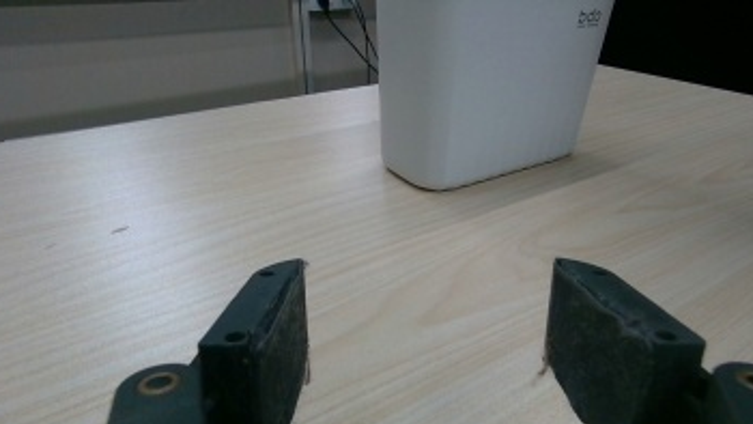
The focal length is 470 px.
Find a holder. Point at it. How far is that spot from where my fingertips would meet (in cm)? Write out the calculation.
Where the fingertips would meet: pixel (431, 289), depth: about 11.4 cm
Holder: pixel (489, 87), depth: about 26.6 cm
Ahead = object depth - fingertip depth = 26.6 - 11.4 = 15.2 cm
Right of the fingertips: about 4.6 cm
Down from the fingertips: about -10.5 cm
Straight-line distance = sqrt(ahead^2 + right^2 + down^2) = sqrt(15.2^2 + 4.6^2 + (-10.5)^2) = 19.0 cm
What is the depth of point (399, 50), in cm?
26.4
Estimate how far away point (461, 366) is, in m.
0.17
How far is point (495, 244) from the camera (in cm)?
24.6
